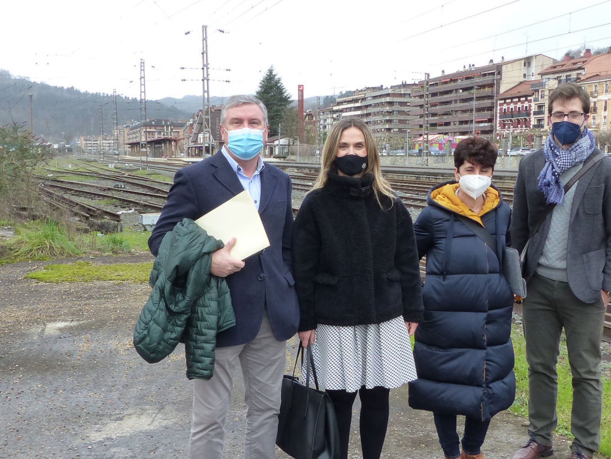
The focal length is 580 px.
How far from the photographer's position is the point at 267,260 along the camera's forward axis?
2970 millimetres

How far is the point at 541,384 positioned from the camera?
3.54 meters

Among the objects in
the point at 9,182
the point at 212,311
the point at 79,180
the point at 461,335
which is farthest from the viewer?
the point at 79,180

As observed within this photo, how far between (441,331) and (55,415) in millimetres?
2685

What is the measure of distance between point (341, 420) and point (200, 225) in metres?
1.35

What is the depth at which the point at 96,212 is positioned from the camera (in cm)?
1616

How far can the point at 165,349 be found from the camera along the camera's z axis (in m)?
2.65

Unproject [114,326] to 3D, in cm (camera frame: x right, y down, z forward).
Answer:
(-198, 100, 599)

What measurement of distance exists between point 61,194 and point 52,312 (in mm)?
14927

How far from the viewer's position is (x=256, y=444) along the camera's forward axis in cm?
304

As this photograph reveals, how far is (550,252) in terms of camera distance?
3399mm

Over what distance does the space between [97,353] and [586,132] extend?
4.34 metres

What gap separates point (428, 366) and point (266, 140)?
1.58 meters

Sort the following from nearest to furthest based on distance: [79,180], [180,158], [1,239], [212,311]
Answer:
[212,311], [1,239], [79,180], [180,158]

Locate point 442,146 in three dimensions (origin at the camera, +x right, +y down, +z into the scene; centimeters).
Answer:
(1661, -999, 6966)

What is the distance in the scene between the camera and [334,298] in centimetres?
304

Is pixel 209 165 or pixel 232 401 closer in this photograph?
pixel 209 165

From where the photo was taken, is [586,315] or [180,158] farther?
[180,158]

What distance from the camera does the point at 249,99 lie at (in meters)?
3.06

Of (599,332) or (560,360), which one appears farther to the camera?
(560,360)

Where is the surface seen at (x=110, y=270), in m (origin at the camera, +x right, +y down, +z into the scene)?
(-2.88, 0.60, 8.55)

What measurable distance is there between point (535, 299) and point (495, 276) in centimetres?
41

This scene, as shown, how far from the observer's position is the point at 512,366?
3.37 meters
